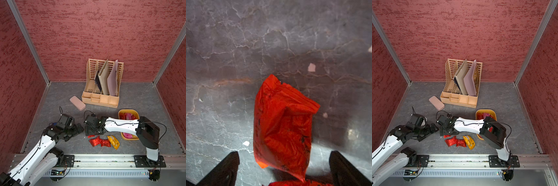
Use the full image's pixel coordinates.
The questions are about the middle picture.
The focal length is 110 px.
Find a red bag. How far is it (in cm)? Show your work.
Position in the image: (282, 127)
Edge pixels: (253, 121), (311, 132)
Span in the image = √((311 - 253)² + (132 - 121)²) = 59 px
Actual span ≈ 5.2 cm
Distance = focal length · actual span / span in the image = 110 · 5.2 / 59 = 9.7 cm
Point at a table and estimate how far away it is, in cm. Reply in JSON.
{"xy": [195, 101], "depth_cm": 14.5}
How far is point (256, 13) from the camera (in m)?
0.10
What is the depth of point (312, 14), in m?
0.09
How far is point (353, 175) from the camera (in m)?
0.07
